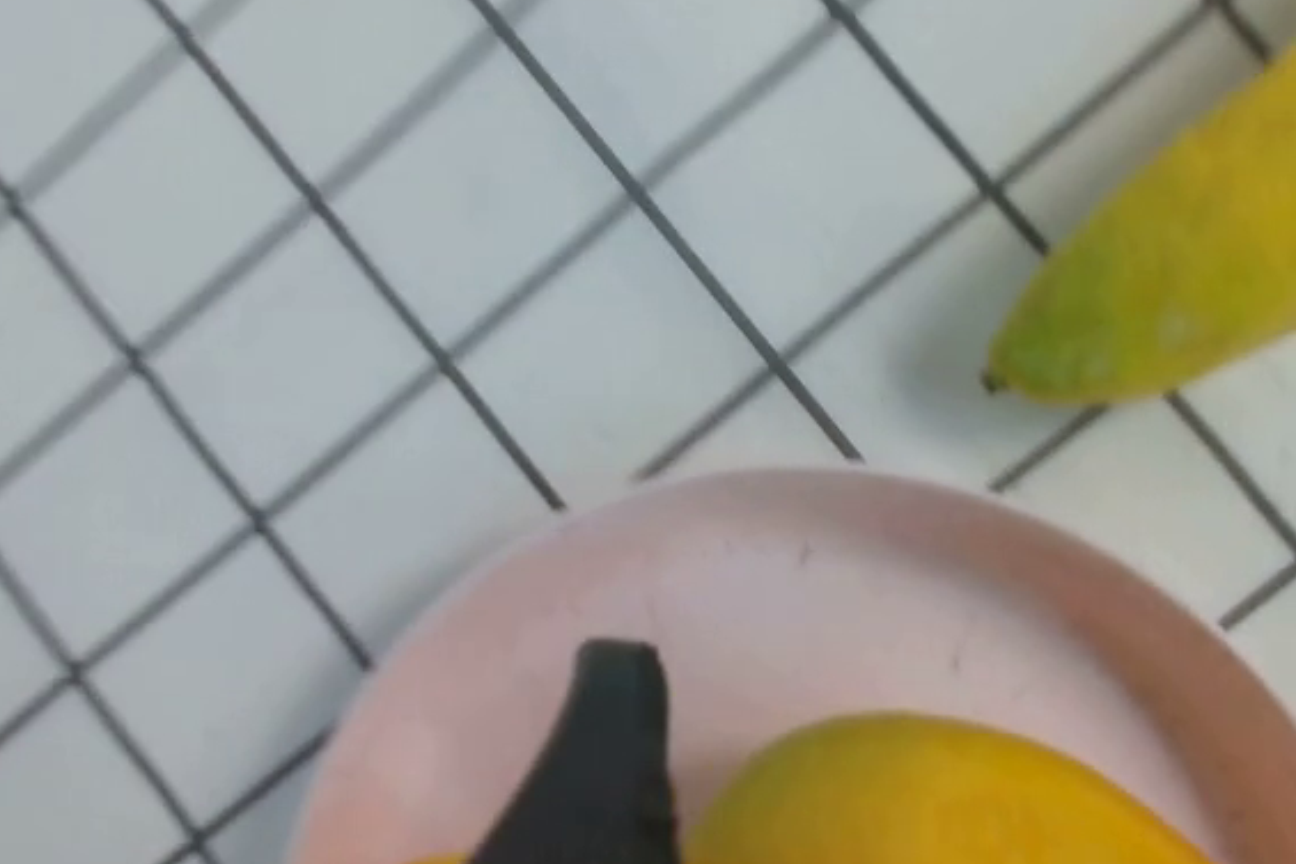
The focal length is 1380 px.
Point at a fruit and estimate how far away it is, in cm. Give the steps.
Location: (1175, 280)
Opposite edges: (1120, 189), (1251, 348)
Span in pixels = √((1251 - 1120)² + (348 - 189)²) = 206 px
Actual span ≈ 3.1 cm
Depth = focal length · actual span / span in pixels = 1380 · 3.1 / 206 = 20.8 cm
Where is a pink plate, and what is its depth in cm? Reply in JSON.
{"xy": [799, 599], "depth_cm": 25.0}
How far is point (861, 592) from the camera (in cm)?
24.8
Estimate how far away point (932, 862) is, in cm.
18.9
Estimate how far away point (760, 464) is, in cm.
23.8
